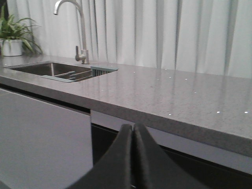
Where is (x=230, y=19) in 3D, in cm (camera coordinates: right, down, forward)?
(51.8, -32.1, 94.0)

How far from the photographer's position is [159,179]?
0.210 ft

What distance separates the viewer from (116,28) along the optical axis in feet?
4.25

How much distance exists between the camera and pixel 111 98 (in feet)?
2.15

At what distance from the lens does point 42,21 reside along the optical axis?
1669mm

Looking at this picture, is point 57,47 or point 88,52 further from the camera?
point 57,47

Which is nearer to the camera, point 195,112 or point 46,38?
point 195,112

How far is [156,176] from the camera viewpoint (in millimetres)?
66

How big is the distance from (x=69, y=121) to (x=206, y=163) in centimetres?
48.4

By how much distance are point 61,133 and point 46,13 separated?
1191mm

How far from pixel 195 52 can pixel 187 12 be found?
214 millimetres

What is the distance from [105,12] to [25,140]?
2.978ft

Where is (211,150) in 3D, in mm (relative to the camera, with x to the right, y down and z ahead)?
(213, 155, 468)

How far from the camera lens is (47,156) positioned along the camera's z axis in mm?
880

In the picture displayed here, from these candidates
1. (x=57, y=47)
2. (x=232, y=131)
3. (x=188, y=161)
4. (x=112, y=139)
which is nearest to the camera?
(x=232, y=131)

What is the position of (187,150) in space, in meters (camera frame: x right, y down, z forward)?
(0.169, 0.166, 0.504)

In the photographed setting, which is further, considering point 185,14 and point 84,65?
point 84,65

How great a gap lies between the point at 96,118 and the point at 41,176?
0.54 meters

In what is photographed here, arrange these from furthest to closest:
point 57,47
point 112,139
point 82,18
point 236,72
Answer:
point 57,47, point 82,18, point 236,72, point 112,139

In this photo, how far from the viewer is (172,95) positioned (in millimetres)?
693

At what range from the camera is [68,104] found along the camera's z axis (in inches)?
29.45

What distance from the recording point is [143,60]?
48.90 inches

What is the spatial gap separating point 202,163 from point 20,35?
166.1cm
